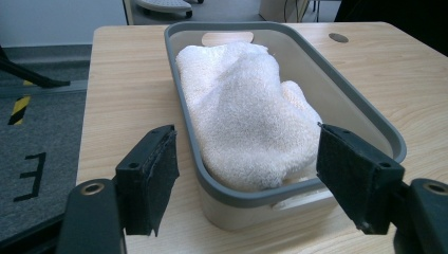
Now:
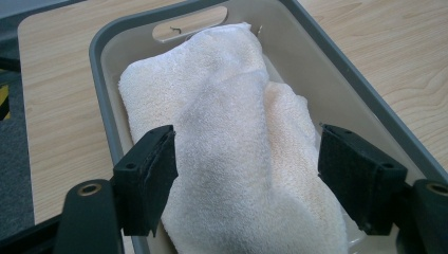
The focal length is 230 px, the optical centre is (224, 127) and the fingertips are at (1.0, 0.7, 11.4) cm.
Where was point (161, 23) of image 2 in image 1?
[209, 32]
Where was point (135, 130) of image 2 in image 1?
[187, 78]
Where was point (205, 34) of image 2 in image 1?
[239, 42]
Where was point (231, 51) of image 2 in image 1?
[257, 51]
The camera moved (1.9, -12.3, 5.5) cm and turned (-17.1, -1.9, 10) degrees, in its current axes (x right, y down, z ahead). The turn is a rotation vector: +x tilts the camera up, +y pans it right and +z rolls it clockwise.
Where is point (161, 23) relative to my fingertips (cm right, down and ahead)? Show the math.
Match in image 1: (209, 32)
Lens distortion: small
Without the rotation = (209, 32) rotated by (17.1, 1.9, -10) degrees = (188, -57)
Parallax in y = -57 − 23 = -80 px
Pixels from centre = -57 − 127 = -184 px
Depth = (focal length × move down − pixels from centre × move ahead) ÷ parallax = (230 × (-12.3) − (-184) × 5.5) ÷ (-80) = (-2829 − (-1012)) ÷ (-80) = -1817 ÷ (-80) = 22.7 cm
Right of the camera = (x − centre x) × depth ÷ focal length = (161 − 224) × 22.7 ÷ 230 = -6.2 cm
Down from the camera = (y − centre y) × depth ÷ focal length = (23 − 127) × 22.7 ÷ 230 = -10.3 cm
From the fingertips = (right, down, depth) − fingertips = (-6.2, -10.3, 22.7) − (1.0, 0.7, 11.4) = (-7.2, -11.0, 11.3) cm
Would the fingertips close on that exact spot? no
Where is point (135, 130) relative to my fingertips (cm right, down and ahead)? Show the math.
Match in image 1: (187, 78)
Lens distortion: small
Without the rotation = (187, 78) rotated by (17.1, 1.9, -10) degrees = (176, 8)
Parallax in y = 8 − 130 = -122 px
Pixels from centre = 8 − 127 = -119 px
Depth = (focal length × move down − pixels from centre × move ahead) ÷ parallax = (230 × (-12.3) − (-119) × 5.5) ÷ (-122) = (-2829 − (-654.5)) ÷ (-122) = -2174.5 ÷ (-122) = 17.8 cm
Right of the camera = (x − centre x) × depth ÷ focal length = (135 − 224) × 17.8 ÷ 230 = -6.9 cm
Down from the camera = (y − centre y) × depth ÷ focal length = (130 − 127) × 17.8 ÷ 230 = 0.2 cm
From the fingertips = (right, down, depth) − fingertips = (-6.9, 0.2, 17.8) − (1.0, 0.7, 11.4) = (-7.9, -0.5, 6.4) cm
Would the fingertips close on that exact spot? no
